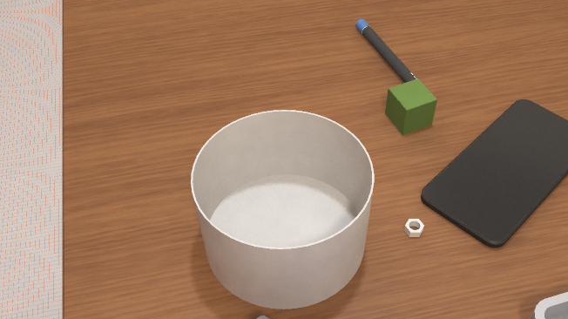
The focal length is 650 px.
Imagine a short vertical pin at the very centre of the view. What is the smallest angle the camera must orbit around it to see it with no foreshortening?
48°
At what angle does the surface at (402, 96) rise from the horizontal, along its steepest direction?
1°
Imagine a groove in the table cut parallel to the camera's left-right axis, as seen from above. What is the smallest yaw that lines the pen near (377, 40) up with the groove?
65°
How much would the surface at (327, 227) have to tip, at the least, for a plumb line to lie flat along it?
90°
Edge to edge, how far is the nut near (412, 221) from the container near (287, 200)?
3.1 centimeters
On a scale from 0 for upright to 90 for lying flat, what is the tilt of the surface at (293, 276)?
1°
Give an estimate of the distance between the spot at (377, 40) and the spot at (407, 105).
11.6 centimeters
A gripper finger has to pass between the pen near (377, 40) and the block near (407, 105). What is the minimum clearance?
0.5 centimeters
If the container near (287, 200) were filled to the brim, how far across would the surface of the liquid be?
12.2 centimeters
